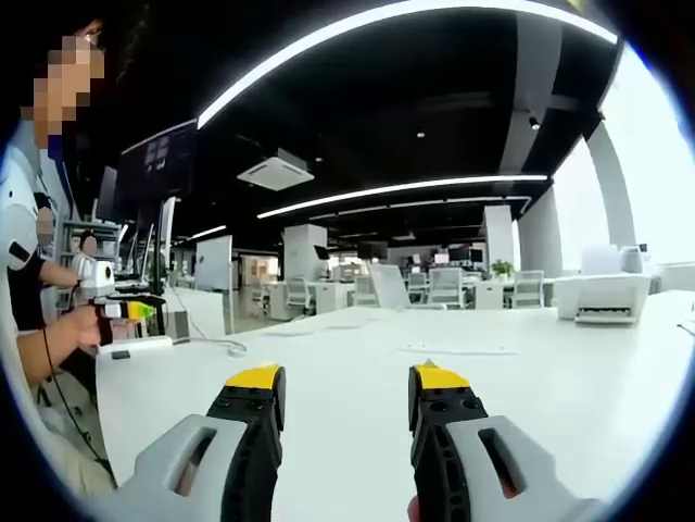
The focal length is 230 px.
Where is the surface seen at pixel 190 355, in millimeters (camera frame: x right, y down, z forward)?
(-352, 203, 399)

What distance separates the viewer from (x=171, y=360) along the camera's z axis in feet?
1.12

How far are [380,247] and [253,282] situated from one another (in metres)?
2.87

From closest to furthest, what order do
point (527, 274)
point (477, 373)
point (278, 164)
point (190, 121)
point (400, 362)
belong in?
point (477, 373) → point (400, 362) → point (190, 121) → point (527, 274) → point (278, 164)

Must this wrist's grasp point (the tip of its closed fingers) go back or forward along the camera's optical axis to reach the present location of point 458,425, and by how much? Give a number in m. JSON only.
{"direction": "back", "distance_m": 0.076}

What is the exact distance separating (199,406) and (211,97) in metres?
2.71

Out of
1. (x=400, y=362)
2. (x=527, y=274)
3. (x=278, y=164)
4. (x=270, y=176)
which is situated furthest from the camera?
(x=270, y=176)

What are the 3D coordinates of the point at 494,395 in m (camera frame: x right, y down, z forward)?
(0.218, 0.192, 0.244)

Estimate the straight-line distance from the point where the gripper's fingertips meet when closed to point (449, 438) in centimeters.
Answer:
8.3

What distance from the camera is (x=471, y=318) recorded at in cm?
79.1

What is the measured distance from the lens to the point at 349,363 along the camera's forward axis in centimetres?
44.0

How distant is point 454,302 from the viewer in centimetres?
276.7

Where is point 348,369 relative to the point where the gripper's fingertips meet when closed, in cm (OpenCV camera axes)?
(-0.9, 14.6, 28.3)

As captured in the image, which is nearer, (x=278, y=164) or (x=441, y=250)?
(x=278, y=164)

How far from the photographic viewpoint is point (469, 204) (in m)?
4.77

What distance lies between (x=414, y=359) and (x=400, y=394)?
16.0 cm

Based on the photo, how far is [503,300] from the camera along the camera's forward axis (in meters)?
2.62

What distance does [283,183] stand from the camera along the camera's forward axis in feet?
11.82

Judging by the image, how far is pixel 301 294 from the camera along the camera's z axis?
4.04 metres

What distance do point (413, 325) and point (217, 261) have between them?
7.773 feet

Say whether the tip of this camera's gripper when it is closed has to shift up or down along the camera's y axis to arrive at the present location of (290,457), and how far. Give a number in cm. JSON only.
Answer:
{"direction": "down", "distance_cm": 13.3}

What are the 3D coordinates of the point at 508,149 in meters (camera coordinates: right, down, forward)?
(2.524, -1.798, 2.558)

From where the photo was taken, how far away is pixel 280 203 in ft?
15.63

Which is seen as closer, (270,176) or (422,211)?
(270,176)

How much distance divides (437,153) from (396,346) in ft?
11.21

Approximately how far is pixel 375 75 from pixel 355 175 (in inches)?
89.15

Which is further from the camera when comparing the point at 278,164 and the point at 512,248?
the point at 512,248
